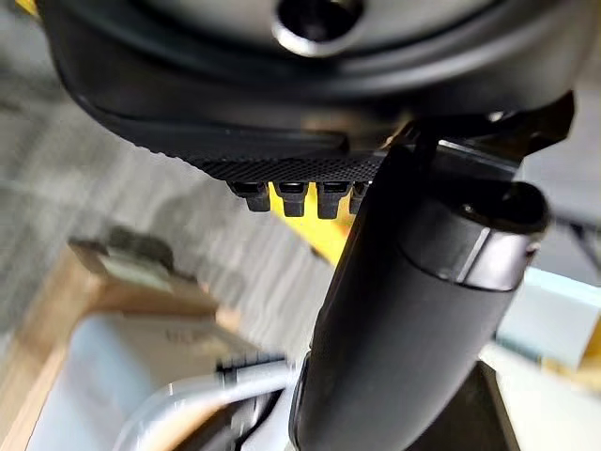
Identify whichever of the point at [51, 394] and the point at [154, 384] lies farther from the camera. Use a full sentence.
When the point at [51, 394] and the point at [154, 384] are compared by camera distance, the farther is the point at [51, 394].

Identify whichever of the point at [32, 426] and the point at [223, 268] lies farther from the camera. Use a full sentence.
When the point at [32, 426] and the point at [223, 268] are compared by camera distance, the farther is the point at [223, 268].

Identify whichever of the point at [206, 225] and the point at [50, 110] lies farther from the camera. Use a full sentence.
When the point at [206, 225] and the point at [50, 110] are compared by camera distance, the farther is the point at [206, 225].

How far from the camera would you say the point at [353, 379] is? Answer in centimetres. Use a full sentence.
The z-distance from the camera to the point at [353, 379] is 6.9 centimetres.

